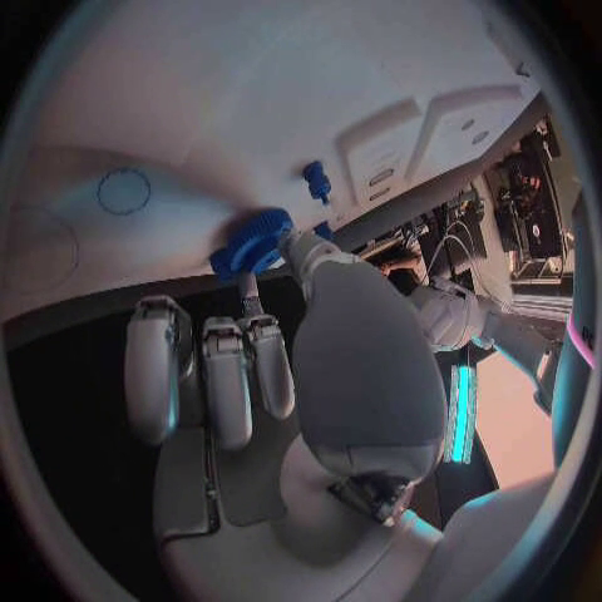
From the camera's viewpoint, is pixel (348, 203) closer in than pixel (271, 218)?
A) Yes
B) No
B
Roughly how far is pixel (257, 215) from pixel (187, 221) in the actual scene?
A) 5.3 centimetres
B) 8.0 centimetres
A
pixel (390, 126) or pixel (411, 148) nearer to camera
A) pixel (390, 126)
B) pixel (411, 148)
A
